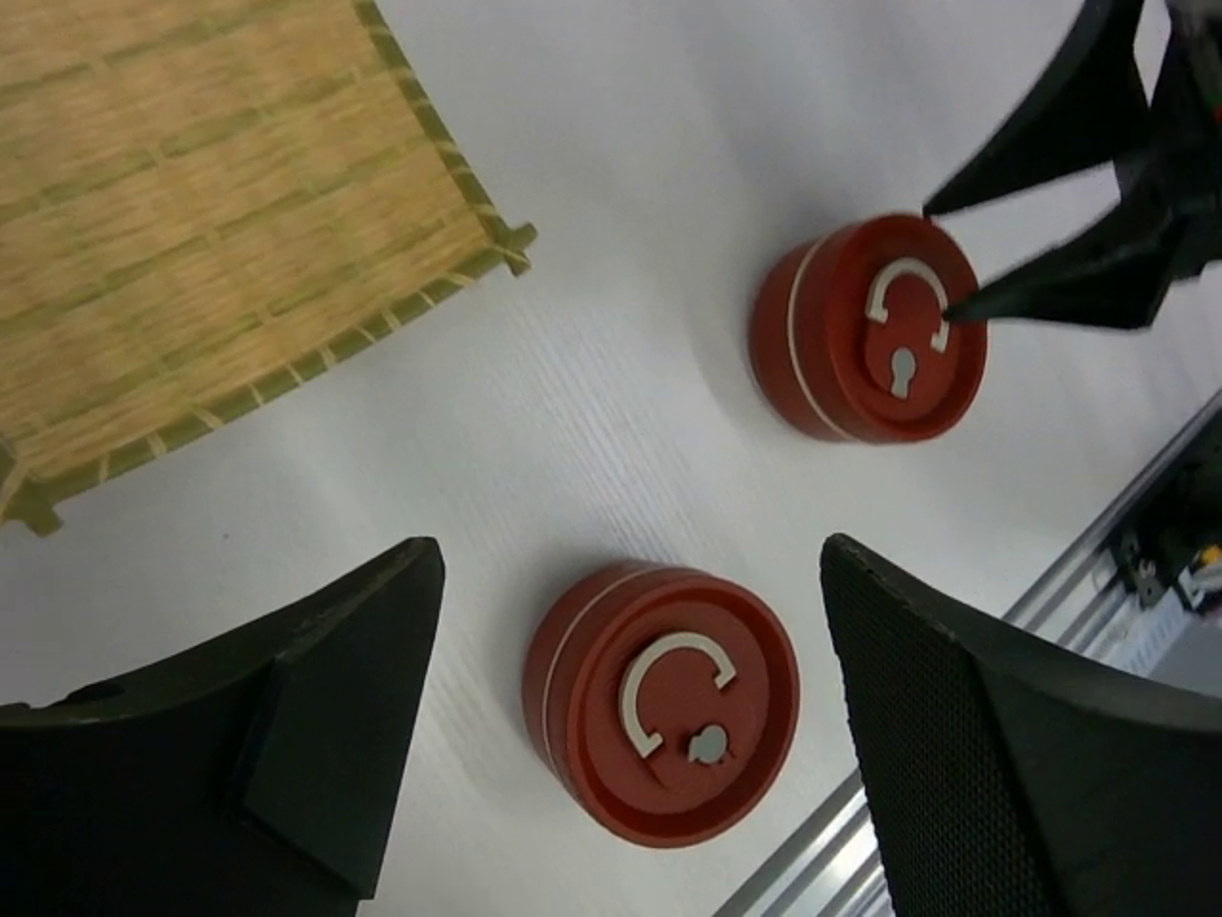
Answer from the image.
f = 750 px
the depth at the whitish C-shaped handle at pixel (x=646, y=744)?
Roughly 30.7 centimetres from the viewpoint.

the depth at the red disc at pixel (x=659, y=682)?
Roughly 31.0 centimetres from the viewpoint.

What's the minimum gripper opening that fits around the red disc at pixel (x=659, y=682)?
About 12.4 centimetres, judging by the image.

